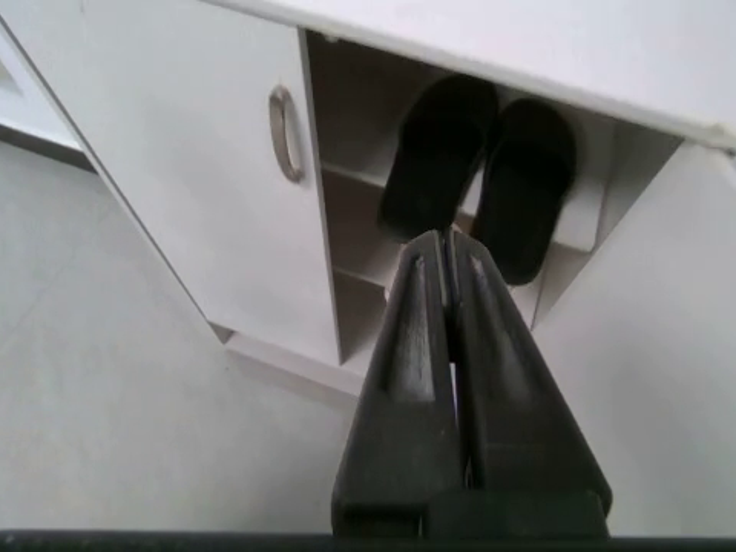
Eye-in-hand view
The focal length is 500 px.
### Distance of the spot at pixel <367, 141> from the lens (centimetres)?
It's about 58.1 cm away.

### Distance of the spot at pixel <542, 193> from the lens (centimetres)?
It's about 49.5 cm away.

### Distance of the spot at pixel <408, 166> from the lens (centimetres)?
It's about 53.4 cm away.

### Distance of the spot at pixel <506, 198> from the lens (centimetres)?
It's about 49.7 cm away.

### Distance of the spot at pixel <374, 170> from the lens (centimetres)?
It's about 55.6 cm away.

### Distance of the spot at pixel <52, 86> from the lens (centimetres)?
It's about 49.3 cm away.

